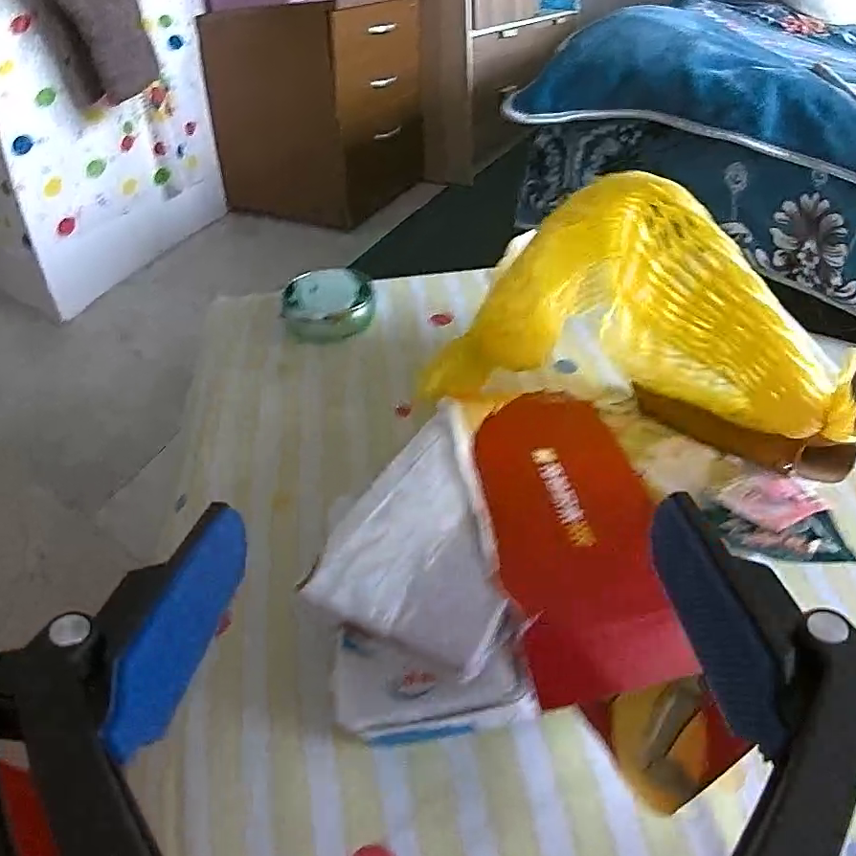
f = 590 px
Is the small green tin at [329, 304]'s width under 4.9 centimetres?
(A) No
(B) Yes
A
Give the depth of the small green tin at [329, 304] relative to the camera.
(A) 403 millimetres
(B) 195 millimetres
A
